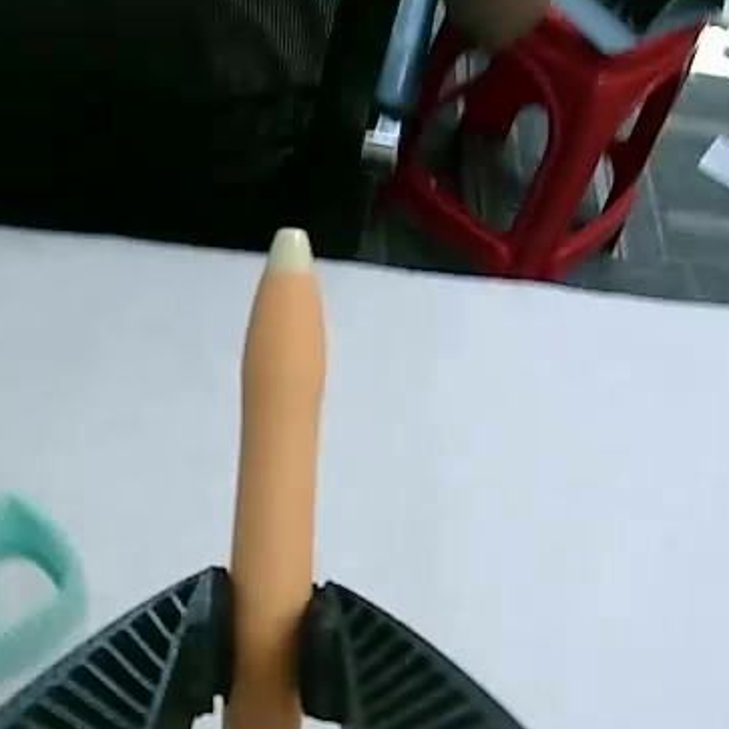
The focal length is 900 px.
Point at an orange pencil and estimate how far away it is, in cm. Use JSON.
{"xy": [284, 364], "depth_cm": 13.8}
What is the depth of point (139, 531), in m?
0.414
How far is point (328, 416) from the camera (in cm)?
45.5
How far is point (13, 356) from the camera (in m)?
0.451
